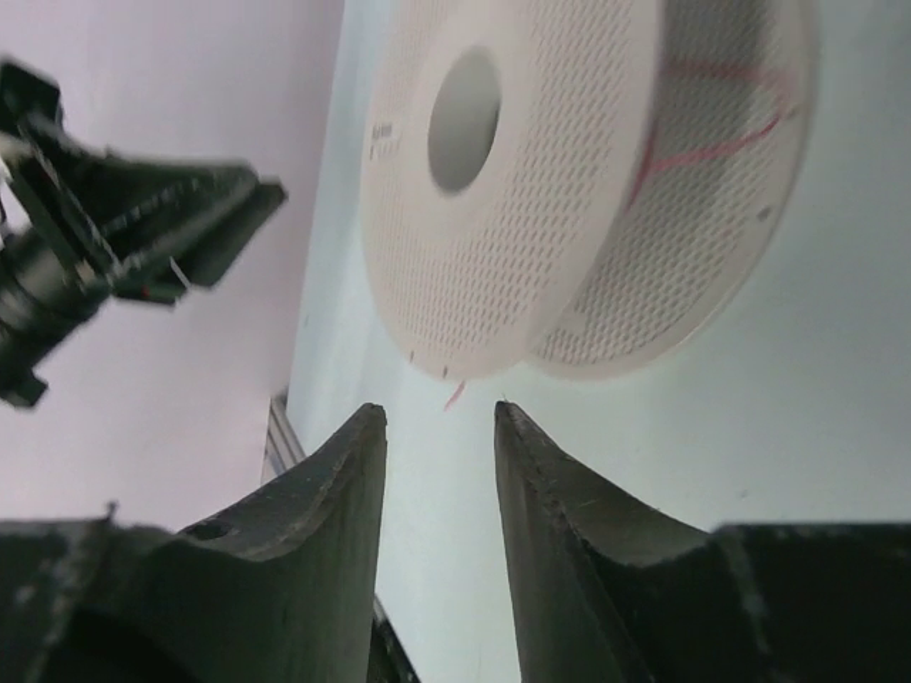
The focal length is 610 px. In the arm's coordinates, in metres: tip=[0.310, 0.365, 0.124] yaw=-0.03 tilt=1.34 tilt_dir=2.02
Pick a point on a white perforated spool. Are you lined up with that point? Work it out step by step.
White perforated spool: at (480, 249)
Where the gripper would land if it went straight down: (735, 421)
Gap right in the image ≈ -0.045 m
Gap up in the image ≈ 0.060 m
Image right, in the arm's axes = (cos(yaw), sin(yaw)) = (cos(-0.03), sin(-0.03)) = (1.000, -0.030)
Image up, in the arm's axes = (-sin(yaw), cos(yaw)) = (0.030, 1.000)
Move = gap right * image right + gap up * image up = -0.045 * (1.000, -0.030) + 0.060 * (0.030, 1.000) = (-0.043, 0.061) m
New position = tip + move = (0.310, 0.365) + (-0.043, 0.061) = (0.267, 0.426) m
Distance to move = sqrt((-0.043)^2 + 0.061^2) = 0.075 m
Lined up (within 0.02 m)? 0.075 >= 0.02, so no
